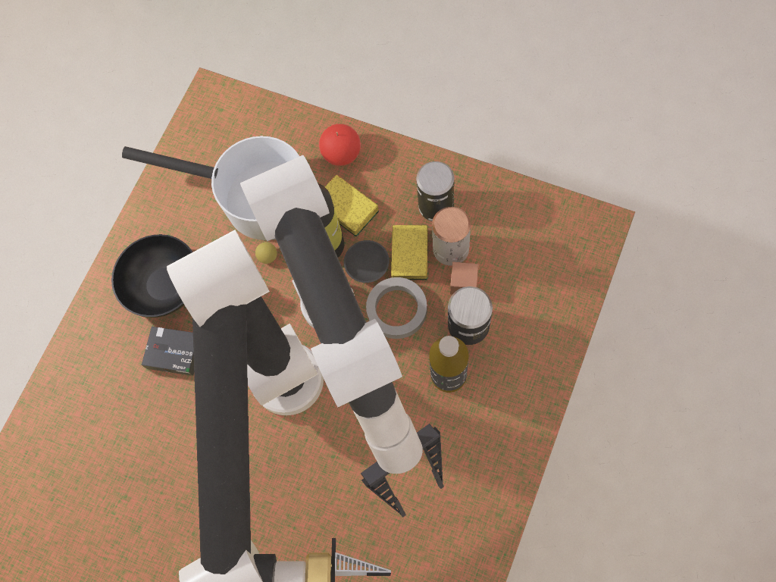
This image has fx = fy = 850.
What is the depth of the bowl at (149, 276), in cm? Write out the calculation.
True size ≈ 15.2 cm
Edge pixels: (143, 316), (156, 234)
Size in the image = √((156 − 143)² + (316 − 234)²) = 83 px
Depth = focal length × true size ÷ size in the image = 850 × 15.2 ÷ 83 = 155.7 cm
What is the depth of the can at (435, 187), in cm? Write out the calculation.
True size ≈ 9.7 cm
Edge pixels: (435, 161), (435, 214)
Size in the image = 214 − 161 = 53 px
Depth = focal length × true size ÷ size in the image = 850 × 9.7 ÷ 53 = 155.6 cm
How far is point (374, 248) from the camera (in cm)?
156.8
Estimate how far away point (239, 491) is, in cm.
120.3
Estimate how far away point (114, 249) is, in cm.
161.3
